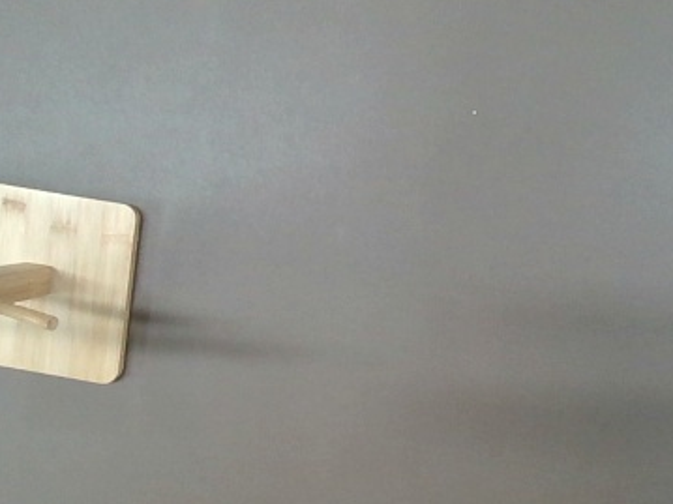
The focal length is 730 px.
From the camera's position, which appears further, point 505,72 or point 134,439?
point 134,439

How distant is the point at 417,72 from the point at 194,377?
32.6cm

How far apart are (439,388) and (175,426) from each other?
0.779 ft

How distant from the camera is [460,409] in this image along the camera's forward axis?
62.3 centimetres

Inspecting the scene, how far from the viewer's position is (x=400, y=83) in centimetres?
61.6

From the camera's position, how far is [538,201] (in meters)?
0.610

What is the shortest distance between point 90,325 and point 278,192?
20.2 cm

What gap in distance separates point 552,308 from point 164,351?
0.340 meters

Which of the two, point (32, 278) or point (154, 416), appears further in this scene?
point (154, 416)

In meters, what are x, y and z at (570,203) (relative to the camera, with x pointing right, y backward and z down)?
(0.197, -0.608, -0.041)

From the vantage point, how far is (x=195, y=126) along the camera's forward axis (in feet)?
2.072

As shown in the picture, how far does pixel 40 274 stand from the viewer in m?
0.618

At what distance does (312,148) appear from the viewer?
0.624 meters

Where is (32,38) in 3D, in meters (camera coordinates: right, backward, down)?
(-0.258, -0.639, -0.181)

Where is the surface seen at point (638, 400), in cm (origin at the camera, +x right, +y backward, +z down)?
(26.1, -61.0, 12.8)

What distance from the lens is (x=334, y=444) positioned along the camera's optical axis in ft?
2.080

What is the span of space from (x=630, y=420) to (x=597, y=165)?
0.221 m

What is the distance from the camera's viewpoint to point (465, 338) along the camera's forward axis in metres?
0.620

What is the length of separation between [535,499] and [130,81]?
504mm

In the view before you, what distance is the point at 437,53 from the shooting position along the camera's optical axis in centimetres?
61.2
